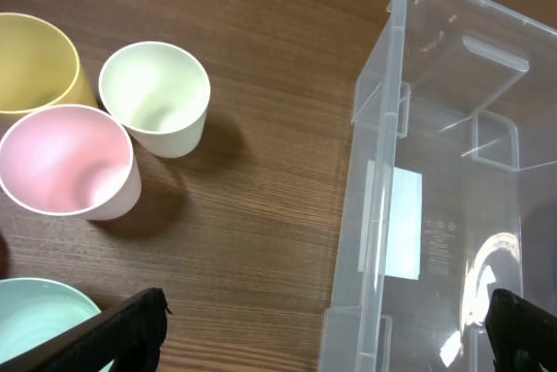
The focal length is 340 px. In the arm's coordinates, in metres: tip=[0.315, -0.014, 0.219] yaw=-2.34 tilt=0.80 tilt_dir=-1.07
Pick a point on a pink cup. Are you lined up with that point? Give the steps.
Pink cup: at (67, 165)
Where the gripper would land, going straight down: (251, 294)
Offset right in the image ≈ -0.159 m
Offset up in the image ≈ 0.099 m
Image right, in the arm's axes = (cos(yaw), sin(yaw)) = (cos(-2.34), sin(-2.34)) = (-0.696, -0.718)
Image up, in the arm's axes = (-sin(yaw), cos(yaw)) = (0.718, -0.696)
Move = offset right × image right + offset up × image up = -0.159 × (-0.696, -0.718) + 0.099 × (0.718, -0.696) = (0.182, 0.045) m
New position = tip + move = (0.315, -0.014) + (0.182, 0.045) = (0.497, 0.031) m
Length of the move = √(0.182² + 0.045²) = 0.187 m
Lined up (within 0.02 m)? 0.187 ≥ 0.02, so no
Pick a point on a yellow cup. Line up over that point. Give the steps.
Yellow cup: at (42, 79)
Where the gripper would land, going straight down: (251, 294)
Offset right in the image ≈ -0.191 m
Offset up in the image ≈ 0.173 m
Image right, in the arm's axes = (cos(yaw), sin(yaw)) = (cos(-2.34), sin(-2.34)) = (-0.696, -0.718)
Image up, in the arm's axes = (-sin(yaw), cos(yaw)) = (0.718, -0.696)
Move = offset right × image right + offset up × image up = -0.191 × (-0.696, -0.718) + 0.173 × (0.718, -0.696) = (0.257, 0.017) m
New position = tip + move = (0.315, -0.014) + (0.257, 0.017) = (0.572, 0.003) m
Length of the move = √(0.257² + 0.017²) = 0.258 m
Lined up before the move (within 0.02 m)? 0.258 ≥ 0.02, so no
